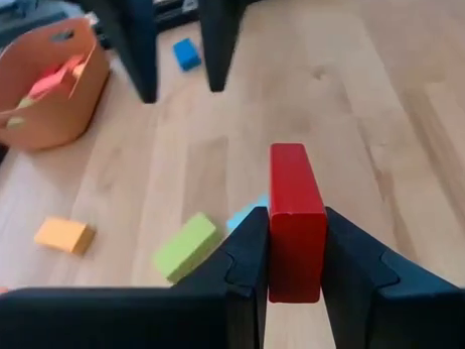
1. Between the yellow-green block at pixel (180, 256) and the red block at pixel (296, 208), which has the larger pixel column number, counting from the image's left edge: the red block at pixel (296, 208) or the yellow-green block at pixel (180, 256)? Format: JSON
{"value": "the red block"}
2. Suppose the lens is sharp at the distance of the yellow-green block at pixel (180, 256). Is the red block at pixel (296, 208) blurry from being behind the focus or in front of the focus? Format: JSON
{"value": "in front of the focus"}
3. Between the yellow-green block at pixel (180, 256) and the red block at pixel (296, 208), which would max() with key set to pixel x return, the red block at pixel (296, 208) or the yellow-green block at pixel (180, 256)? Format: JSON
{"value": "the red block"}
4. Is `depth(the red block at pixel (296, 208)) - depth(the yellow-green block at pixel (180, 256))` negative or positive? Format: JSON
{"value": "negative"}
